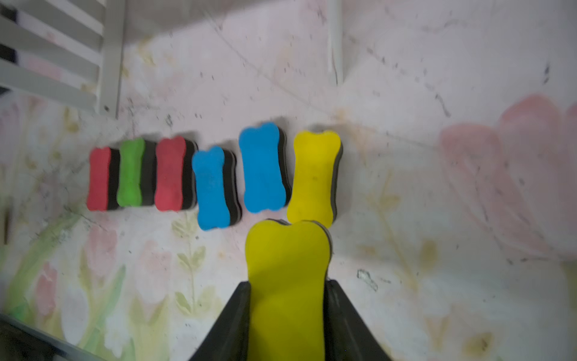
Q: Set the gripper width for the blue eraser at x=261, y=140: how wide is it in inches?
A: 1.5 in
Q: What's the biggest dimension of the blue eraser at x=261, y=140 in inches?
A: 2.7 in
Q: From where this photo was taken, how far away is the blue eraser at x=261, y=140 in inches?
A: 6.9 in
